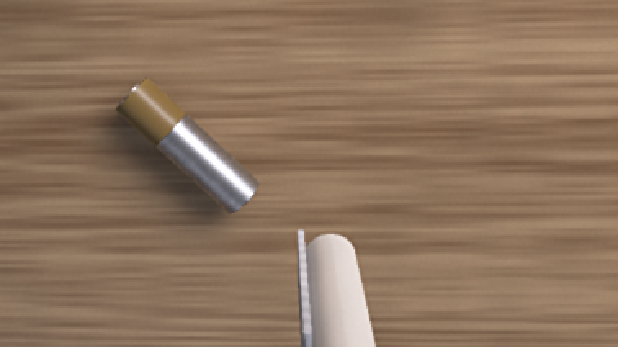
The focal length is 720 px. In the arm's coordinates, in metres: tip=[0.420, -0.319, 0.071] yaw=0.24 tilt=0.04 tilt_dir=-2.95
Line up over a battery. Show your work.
Battery: at (188, 146)
Where the gripper would land: (201, 90)
Error right in the picture ≈ -0.002 m
Error up in the picture ≈ -0.014 m
Picture right, in the arm's axes = (cos(yaw), sin(yaw)) = (cos(0.24), sin(0.24)) = (0.971, 0.238)
Picture up, in the arm's axes = (-sin(yaw), cos(yaw)) = (-0.238, 0.971)
Move = error right × picture right + error up × picture up = -0.002 × (0.971, 0.238) + (-0.014) × (-0.238, 0.971) = (0.001, -0.014) m
Target = tip + move = (0.420, -0.319) + (0.001, -0.014) = (0.421, -0.333) m
Length of the move = √(0.001² + (-0.014)²) = 0.014 m
Lined up already (within 0.02 m)? 0.014 < 0.02, so yes
